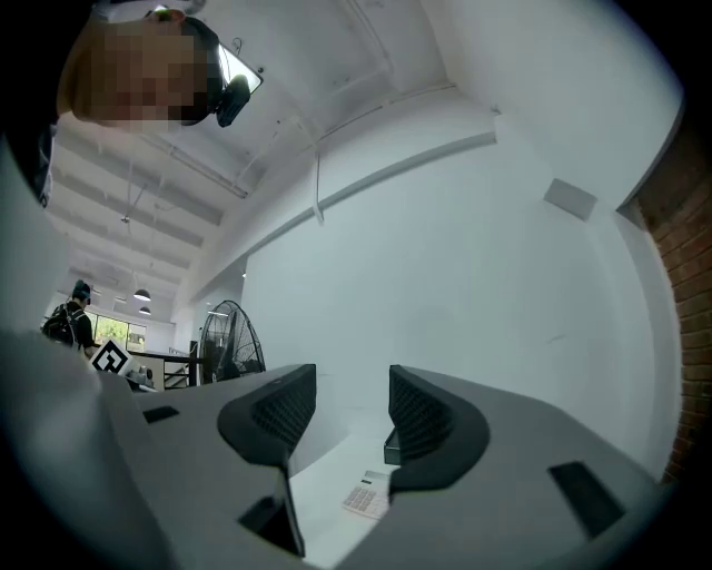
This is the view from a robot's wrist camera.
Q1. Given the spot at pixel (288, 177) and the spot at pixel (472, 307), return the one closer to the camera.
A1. The spot at pixel (472, 307).

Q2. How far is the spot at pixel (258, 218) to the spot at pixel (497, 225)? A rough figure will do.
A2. 85 in.

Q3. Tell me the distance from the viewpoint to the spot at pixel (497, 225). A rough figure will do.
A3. 24 in.

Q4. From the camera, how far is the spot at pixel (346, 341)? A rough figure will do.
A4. 33 in.

